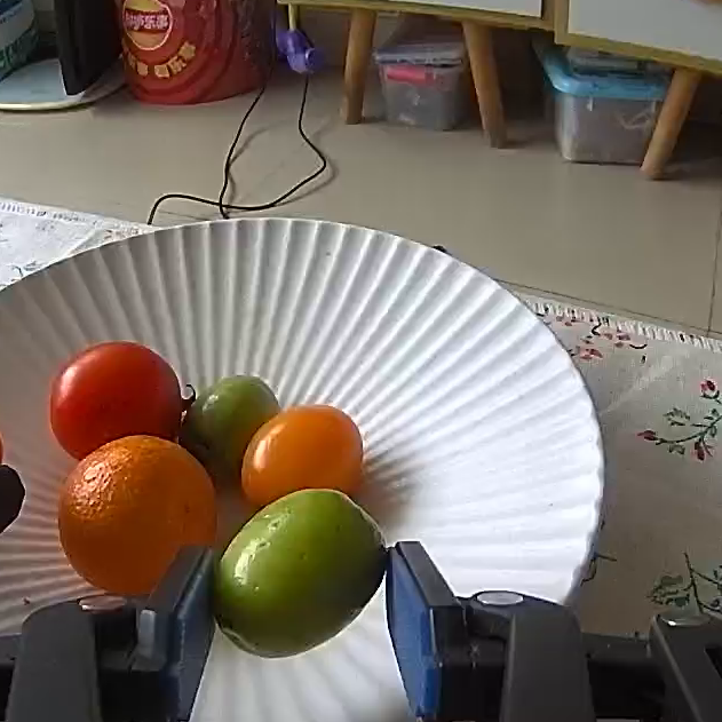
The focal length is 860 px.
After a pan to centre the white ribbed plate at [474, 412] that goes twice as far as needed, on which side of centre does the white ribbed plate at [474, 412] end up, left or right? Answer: left
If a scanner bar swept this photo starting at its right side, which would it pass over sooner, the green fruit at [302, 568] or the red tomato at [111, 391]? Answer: the green fruit
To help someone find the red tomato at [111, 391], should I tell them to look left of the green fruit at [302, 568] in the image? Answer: yes
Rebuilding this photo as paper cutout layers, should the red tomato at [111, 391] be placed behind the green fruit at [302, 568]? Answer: yes
